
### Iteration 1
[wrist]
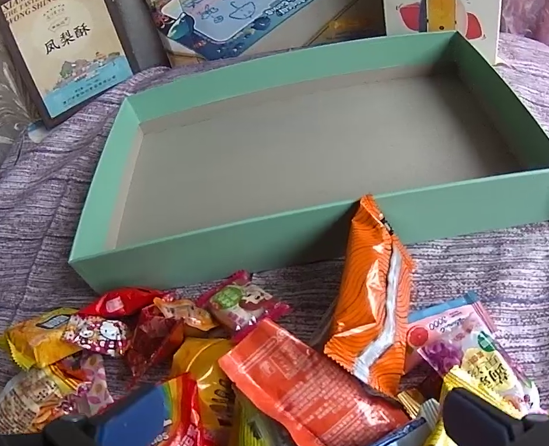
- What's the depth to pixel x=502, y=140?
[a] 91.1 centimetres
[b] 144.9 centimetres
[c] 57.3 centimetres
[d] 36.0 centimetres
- d
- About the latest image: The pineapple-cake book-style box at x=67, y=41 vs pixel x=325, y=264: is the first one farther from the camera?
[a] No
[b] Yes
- b
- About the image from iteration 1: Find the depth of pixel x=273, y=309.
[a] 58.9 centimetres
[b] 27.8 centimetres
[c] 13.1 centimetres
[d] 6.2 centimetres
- b

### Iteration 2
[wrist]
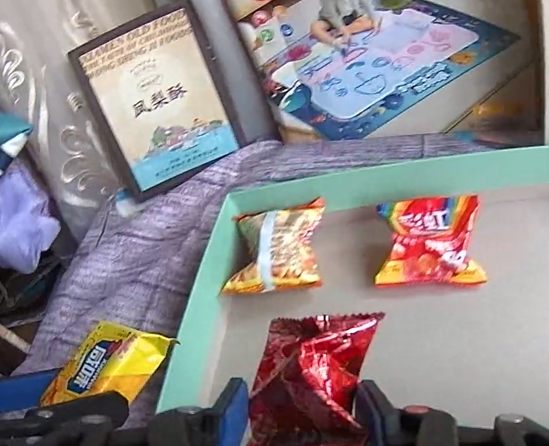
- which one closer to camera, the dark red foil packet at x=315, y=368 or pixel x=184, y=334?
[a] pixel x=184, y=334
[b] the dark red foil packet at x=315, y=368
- b
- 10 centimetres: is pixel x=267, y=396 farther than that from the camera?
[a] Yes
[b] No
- a
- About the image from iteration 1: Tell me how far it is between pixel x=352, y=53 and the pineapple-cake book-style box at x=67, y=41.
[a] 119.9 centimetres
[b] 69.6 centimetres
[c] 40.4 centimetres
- c

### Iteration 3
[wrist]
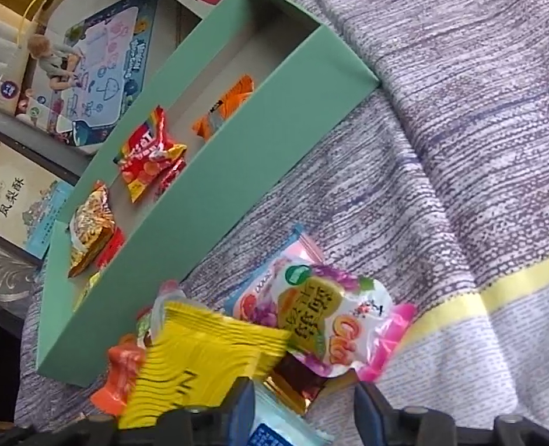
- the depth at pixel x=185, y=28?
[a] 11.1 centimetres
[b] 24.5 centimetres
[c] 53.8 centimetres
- c
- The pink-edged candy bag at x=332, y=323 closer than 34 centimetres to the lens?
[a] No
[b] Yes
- b
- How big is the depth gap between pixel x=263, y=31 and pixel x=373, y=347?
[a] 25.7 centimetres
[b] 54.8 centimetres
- a
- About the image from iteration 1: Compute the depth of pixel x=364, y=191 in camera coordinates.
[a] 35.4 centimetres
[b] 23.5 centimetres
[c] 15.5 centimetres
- a
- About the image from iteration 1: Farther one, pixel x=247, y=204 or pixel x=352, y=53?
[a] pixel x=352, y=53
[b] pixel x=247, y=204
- a

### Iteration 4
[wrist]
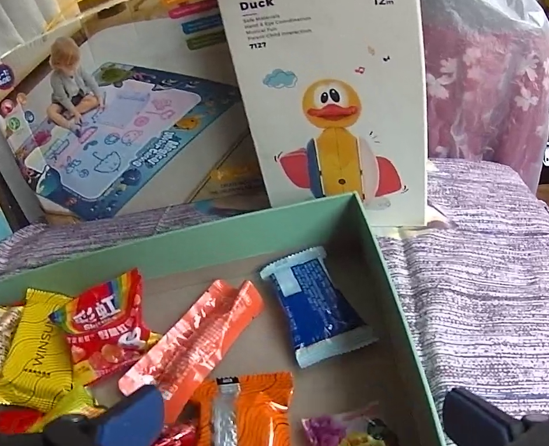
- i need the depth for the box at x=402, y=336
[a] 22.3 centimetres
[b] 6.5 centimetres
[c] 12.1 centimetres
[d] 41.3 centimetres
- a

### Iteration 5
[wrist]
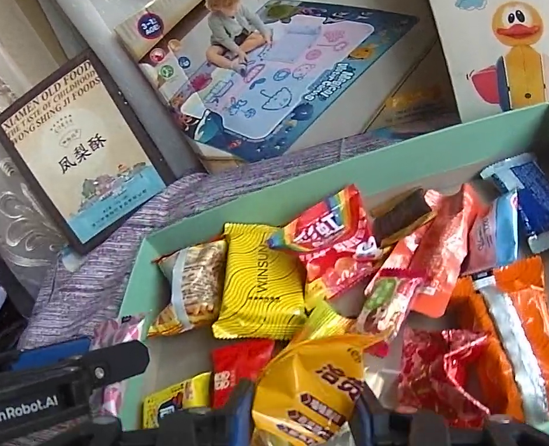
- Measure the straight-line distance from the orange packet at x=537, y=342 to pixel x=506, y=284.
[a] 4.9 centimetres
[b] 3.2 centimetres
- a
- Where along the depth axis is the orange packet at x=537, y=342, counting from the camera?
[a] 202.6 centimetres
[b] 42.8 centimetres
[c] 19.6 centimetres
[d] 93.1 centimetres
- c

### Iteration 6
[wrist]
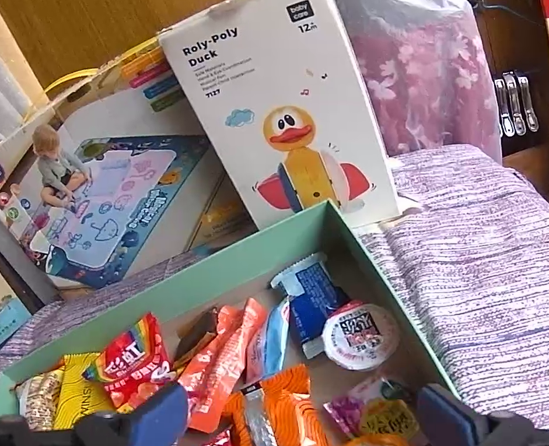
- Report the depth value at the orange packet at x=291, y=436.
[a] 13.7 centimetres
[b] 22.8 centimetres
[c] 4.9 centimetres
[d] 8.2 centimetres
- b
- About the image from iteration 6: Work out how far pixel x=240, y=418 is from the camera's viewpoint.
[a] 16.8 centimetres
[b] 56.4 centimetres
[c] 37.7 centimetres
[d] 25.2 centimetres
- d
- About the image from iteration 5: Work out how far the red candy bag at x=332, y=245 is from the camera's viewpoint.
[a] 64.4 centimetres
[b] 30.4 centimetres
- b
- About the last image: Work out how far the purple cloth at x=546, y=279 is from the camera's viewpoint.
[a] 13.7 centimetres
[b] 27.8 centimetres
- b
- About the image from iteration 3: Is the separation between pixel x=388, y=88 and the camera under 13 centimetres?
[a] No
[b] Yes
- a
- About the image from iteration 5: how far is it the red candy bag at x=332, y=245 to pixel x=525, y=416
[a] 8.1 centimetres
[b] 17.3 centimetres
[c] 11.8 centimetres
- b
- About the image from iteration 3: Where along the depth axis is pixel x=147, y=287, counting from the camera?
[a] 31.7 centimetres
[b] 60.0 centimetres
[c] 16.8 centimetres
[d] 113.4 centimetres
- a
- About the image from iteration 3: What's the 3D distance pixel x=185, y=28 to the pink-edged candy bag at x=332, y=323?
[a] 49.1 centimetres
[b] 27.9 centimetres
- a
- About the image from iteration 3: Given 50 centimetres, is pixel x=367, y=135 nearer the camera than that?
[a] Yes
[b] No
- a
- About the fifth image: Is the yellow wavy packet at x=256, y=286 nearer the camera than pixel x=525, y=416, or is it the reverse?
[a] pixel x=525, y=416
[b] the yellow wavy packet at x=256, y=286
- a
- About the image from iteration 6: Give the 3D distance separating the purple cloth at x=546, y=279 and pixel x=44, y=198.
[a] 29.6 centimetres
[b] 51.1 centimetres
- b
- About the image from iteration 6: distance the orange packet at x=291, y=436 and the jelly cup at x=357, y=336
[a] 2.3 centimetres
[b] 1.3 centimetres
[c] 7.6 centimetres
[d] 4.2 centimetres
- c
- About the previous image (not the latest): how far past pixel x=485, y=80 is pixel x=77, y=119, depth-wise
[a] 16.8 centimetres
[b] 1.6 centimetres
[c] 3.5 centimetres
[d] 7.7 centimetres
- a
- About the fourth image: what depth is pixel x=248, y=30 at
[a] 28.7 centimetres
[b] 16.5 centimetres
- a
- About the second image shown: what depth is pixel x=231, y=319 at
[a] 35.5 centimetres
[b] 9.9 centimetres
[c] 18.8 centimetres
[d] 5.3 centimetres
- a
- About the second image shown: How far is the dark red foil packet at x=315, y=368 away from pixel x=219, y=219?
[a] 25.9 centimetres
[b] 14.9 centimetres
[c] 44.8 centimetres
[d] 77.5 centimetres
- a
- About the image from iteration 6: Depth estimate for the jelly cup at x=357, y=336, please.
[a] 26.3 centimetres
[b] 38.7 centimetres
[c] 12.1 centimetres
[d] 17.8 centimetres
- a
